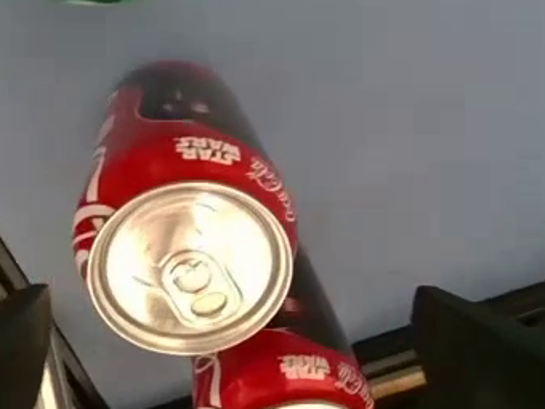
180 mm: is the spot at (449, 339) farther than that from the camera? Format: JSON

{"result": false}

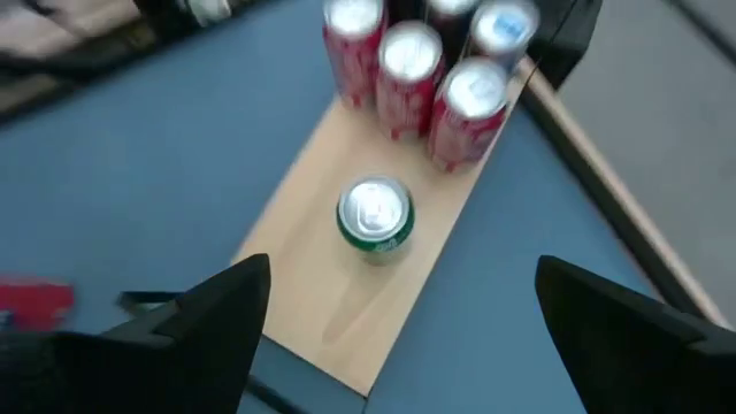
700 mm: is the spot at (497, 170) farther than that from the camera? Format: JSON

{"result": false}

